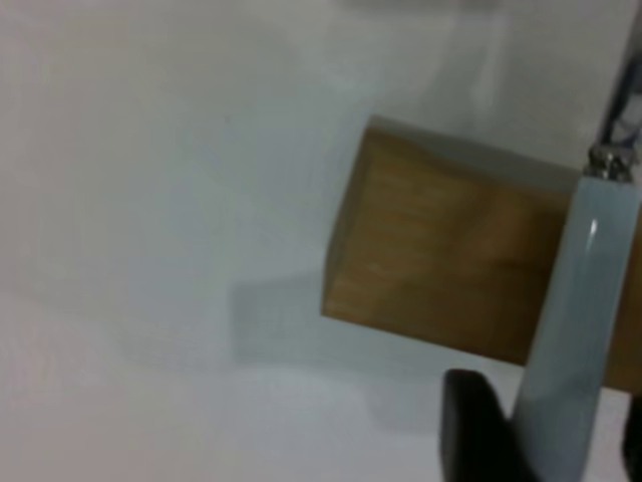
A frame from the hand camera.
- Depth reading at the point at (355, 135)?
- 14.2 centimeters.
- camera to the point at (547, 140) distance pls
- 14.0 centimeters.
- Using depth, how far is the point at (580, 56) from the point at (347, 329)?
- 8.4 centimeters.
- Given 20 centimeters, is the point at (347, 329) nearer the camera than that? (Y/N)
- Y.
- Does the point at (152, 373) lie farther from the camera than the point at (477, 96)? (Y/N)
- Y.
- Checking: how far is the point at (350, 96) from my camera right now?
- 13.9 centimeters.
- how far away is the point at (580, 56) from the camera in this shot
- 13.4 centimeters.
